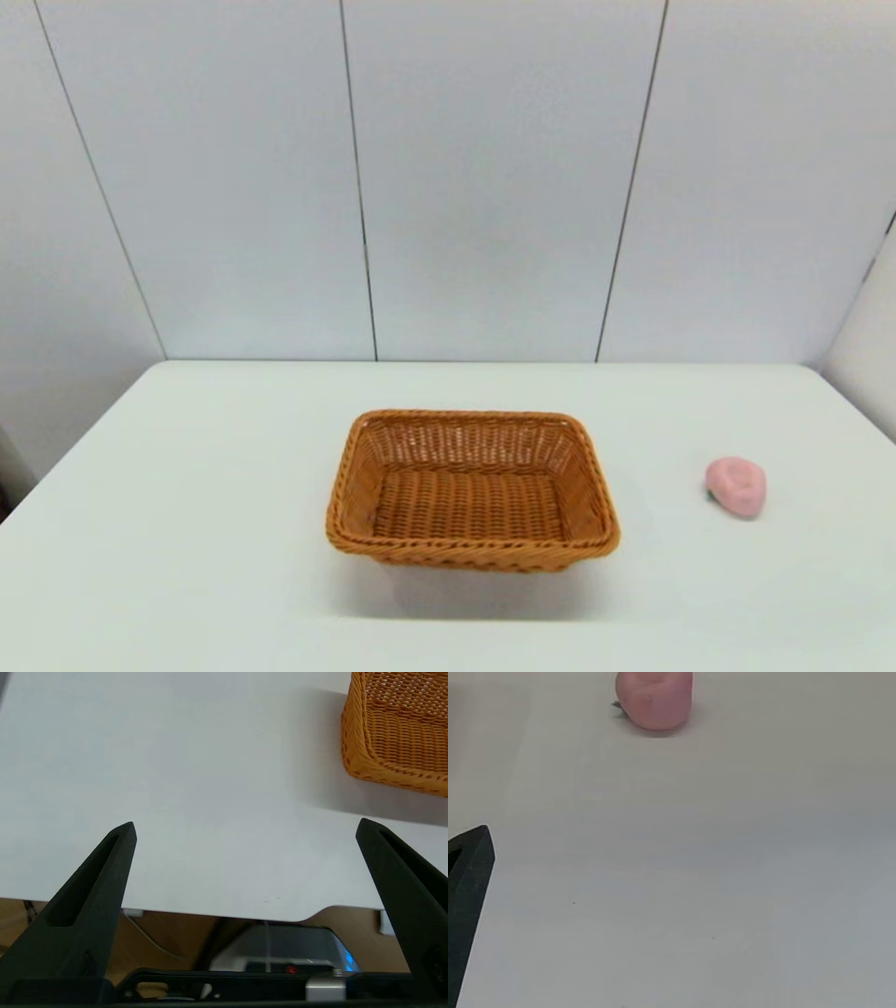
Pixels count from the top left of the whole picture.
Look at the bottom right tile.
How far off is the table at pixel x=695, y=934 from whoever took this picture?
30.2 centimeters

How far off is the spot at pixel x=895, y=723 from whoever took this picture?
45.4 centimeters

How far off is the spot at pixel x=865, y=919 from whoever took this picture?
31.2 centimeters

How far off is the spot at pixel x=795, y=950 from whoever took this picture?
29.6 centimeters

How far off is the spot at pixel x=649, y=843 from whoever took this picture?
35.0 centimeters

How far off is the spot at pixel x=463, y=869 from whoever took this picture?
10.4 centimeters

